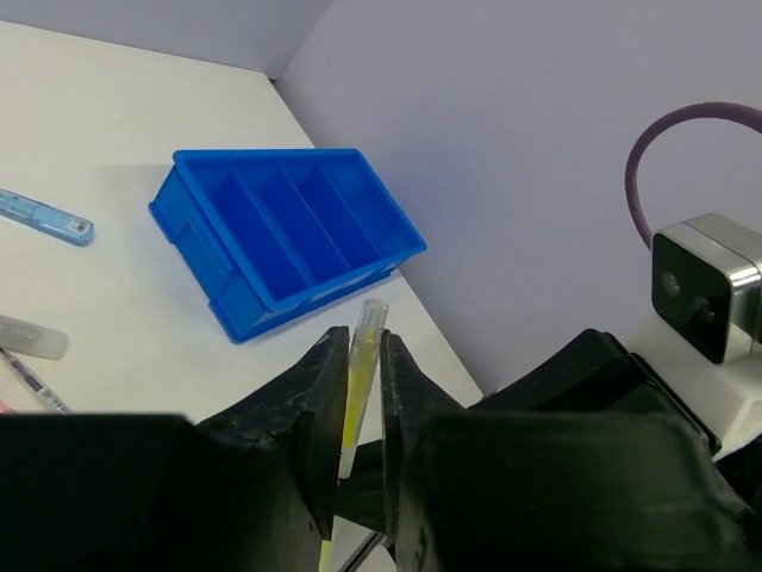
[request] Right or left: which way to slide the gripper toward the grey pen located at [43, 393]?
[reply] left
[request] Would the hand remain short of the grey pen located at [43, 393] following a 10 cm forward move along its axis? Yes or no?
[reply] no
